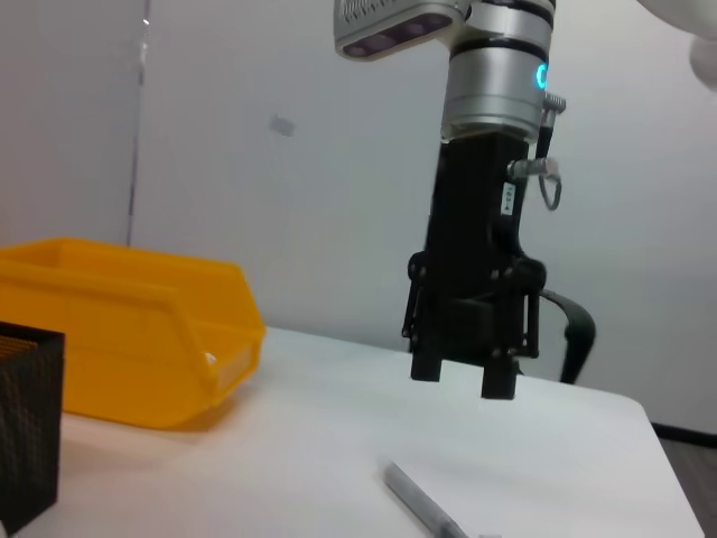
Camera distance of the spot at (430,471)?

53.6 centimetres

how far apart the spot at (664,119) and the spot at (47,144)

227.5 centimetres

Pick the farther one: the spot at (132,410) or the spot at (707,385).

the spot at (707,385)

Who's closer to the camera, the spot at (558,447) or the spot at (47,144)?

the spot at (558,447)

